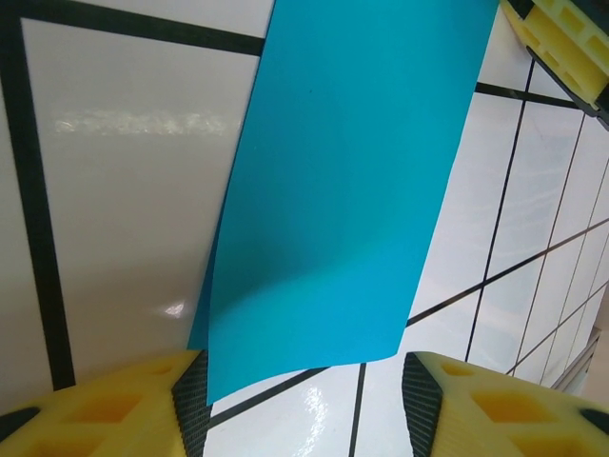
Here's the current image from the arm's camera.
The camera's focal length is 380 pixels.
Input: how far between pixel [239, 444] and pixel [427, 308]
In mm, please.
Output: roughly 102mm
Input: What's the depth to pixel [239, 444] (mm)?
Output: roughly 118mm
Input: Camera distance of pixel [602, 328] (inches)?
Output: roughly 21in
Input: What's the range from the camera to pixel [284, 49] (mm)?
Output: roughly 90mm
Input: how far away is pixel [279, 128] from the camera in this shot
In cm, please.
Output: roughly 9cm
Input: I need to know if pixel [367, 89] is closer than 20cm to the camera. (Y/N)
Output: Y
